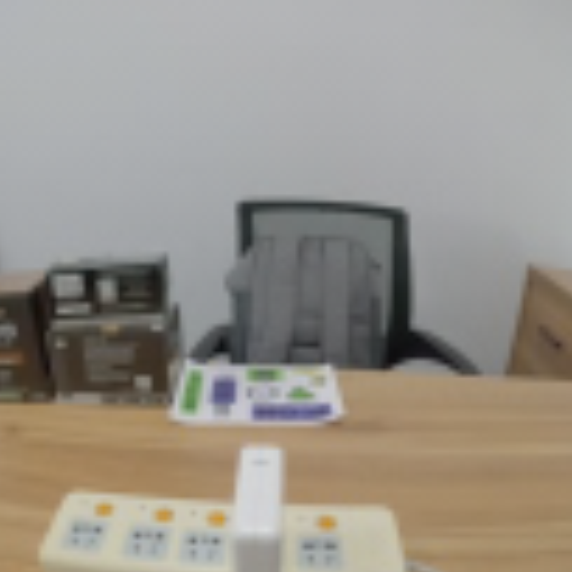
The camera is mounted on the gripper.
Input: Is the white charger seen at <260, 496> or is the white power strip seen at <210, 535> the farther one from the camera?
Output: The white power strip.
Input: how far away is the white power strip seen at <210, 535> from the wooden table seen at <485, 479>
Output: 27.9 cm.
Input: Give the 3D distance separating the black office chair seen at <400, 288> and the point at <501, 266>.
Output: 78.1 cm.
